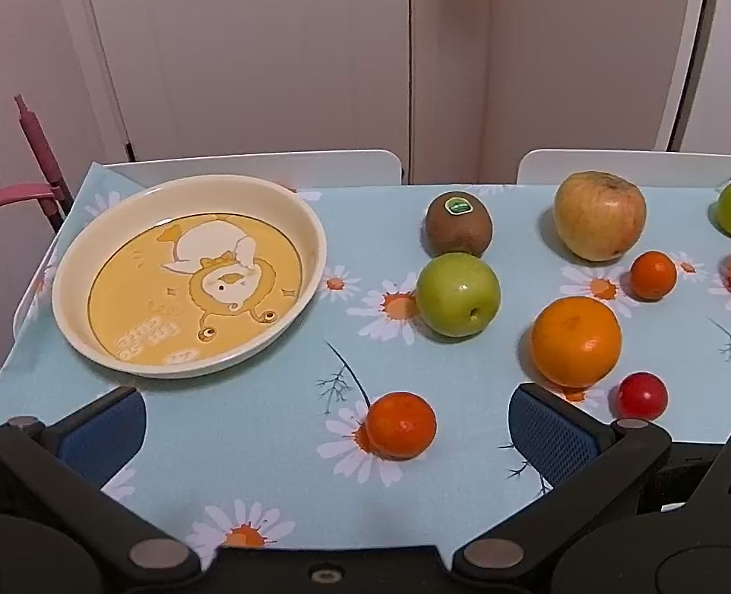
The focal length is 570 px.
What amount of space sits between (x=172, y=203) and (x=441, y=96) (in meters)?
1.060

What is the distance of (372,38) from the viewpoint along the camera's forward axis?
124.1 centimetres

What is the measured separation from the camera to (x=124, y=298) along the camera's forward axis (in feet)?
1.305

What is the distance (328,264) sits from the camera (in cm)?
43.0

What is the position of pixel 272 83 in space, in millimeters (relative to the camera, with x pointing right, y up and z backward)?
(-227, 526, -1321)

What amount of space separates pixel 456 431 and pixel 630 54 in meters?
0.505

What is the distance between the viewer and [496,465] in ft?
1.027

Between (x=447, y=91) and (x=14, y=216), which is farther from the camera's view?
(x=447, y=91)

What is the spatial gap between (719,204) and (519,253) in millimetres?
212

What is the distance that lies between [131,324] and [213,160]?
16.7cm

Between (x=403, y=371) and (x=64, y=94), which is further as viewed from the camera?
(x=64, y=94)

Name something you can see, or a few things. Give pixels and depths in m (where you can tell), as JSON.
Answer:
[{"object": "kiwi", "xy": [458, 222], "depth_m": 0.409}, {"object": "cream plate", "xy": [73, 260], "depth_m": 0.393}, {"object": "large apple", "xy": [599, 215], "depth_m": 0.386}, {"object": "pink handle", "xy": [39, 162]}]

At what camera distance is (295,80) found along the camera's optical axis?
4.325ft

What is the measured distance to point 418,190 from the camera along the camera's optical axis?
1.600 ft

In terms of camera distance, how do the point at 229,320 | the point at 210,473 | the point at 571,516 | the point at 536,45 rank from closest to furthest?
the point at 571,516
the point at 210,473
the point at 229,320
the point at 536,45

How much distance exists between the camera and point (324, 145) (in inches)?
57.56

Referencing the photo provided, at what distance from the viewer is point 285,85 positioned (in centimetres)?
132.7

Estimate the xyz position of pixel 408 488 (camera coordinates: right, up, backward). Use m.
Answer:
(0.025, -0.107, -0.305)
